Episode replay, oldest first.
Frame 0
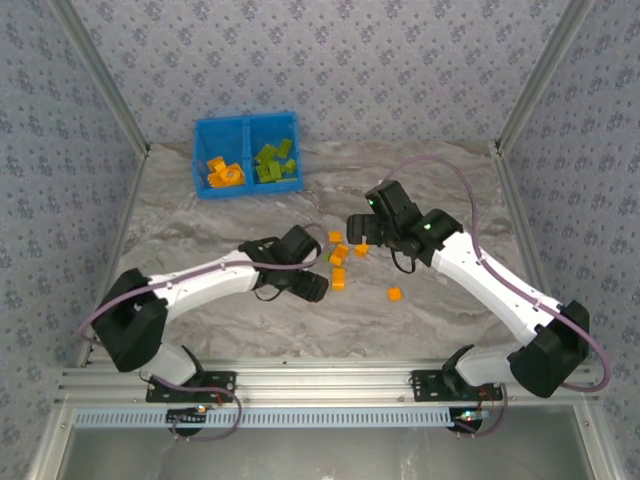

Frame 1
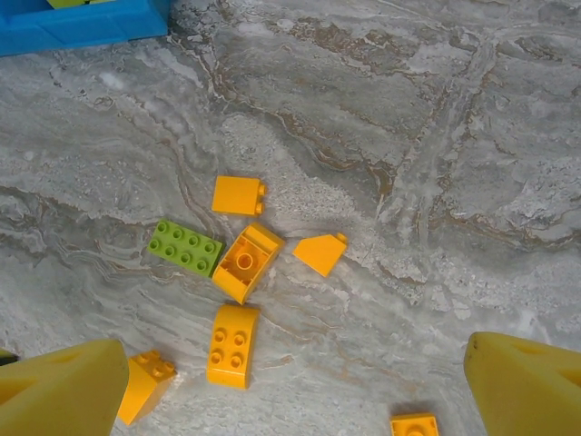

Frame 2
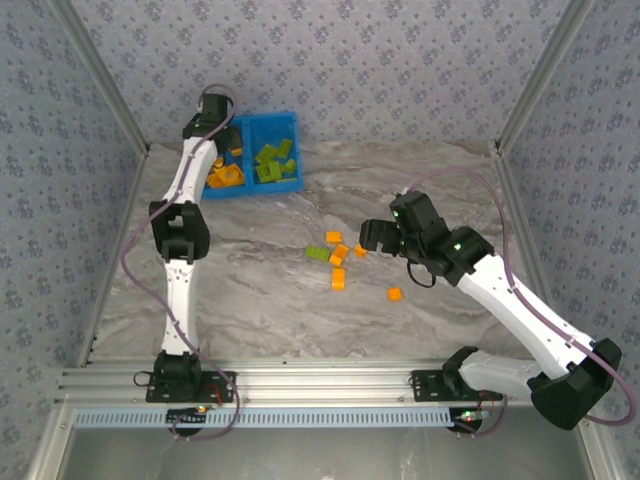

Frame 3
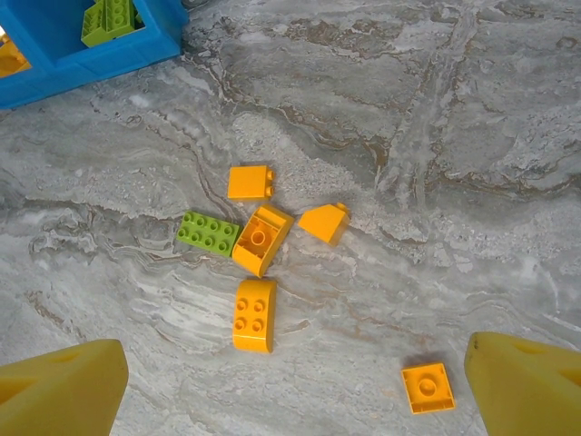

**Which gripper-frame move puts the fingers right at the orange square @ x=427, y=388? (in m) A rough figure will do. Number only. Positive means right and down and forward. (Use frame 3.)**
[0.10, 0.16, 0.12]

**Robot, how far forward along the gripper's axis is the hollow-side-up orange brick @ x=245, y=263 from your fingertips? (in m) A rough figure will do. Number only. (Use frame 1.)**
0.17

